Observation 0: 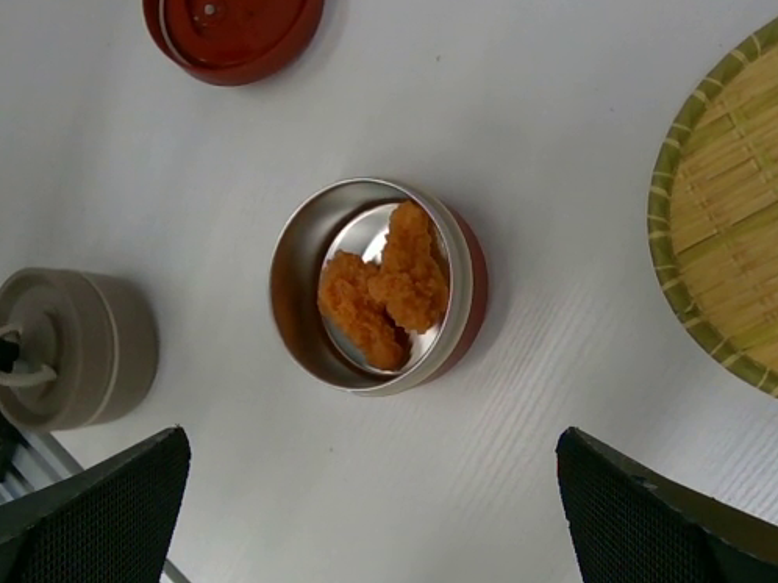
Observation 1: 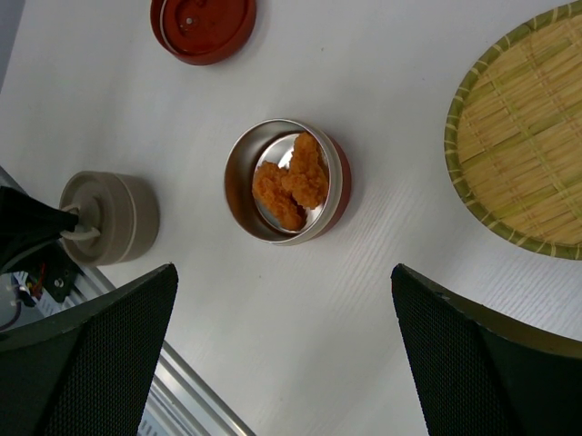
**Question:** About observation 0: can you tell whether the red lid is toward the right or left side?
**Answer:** left

